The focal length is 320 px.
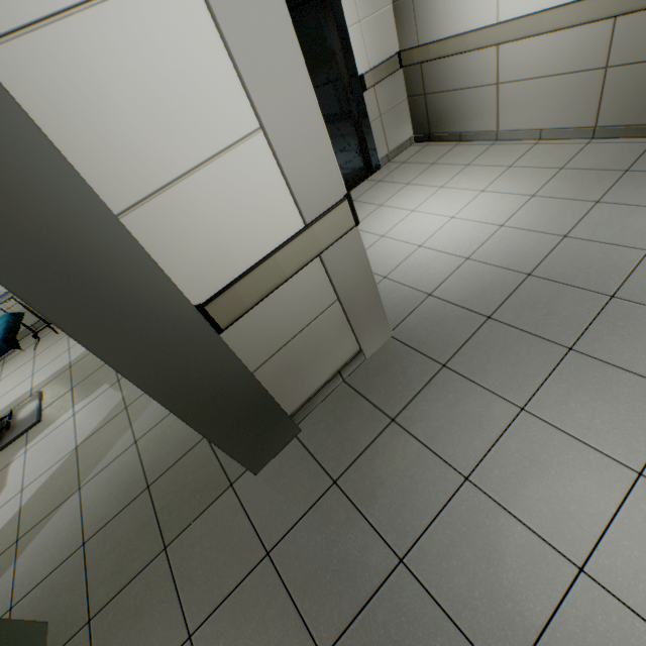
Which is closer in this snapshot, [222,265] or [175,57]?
[175,57]

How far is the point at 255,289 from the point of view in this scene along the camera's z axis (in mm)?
1587

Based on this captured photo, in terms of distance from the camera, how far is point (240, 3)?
1138 millimetres

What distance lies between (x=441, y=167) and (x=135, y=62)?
3.83 meters

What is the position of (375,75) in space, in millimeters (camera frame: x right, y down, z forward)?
(667, -3120, 4066)

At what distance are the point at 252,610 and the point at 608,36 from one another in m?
4.91

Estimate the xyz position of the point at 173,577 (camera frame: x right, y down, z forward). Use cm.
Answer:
(-84, 144, 182)

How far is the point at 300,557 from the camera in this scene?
5.46 feet

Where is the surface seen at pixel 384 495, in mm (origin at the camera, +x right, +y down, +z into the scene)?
(326, 918, 1723)

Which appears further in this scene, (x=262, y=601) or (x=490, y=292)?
(x=490, y=292)

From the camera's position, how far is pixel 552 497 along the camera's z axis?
147cm

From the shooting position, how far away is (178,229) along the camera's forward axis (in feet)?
4.33

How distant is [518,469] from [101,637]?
2.37 meters

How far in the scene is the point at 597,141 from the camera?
3232mm

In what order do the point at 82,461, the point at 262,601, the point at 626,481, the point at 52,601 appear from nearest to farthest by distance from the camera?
the point at 626,481 → the point at 262,601 → the point at 52,601 → the point at 82,461

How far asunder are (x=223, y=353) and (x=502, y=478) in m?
1.50

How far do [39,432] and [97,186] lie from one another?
11.0 ft

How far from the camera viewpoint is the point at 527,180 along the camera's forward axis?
3.21m

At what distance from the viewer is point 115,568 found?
6.49 feet

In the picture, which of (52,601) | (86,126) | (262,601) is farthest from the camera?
(52,601)

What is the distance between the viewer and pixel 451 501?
159 cm

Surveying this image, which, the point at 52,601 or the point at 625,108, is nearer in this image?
the point at 52,601

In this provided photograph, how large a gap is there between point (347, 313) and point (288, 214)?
2.48 feet
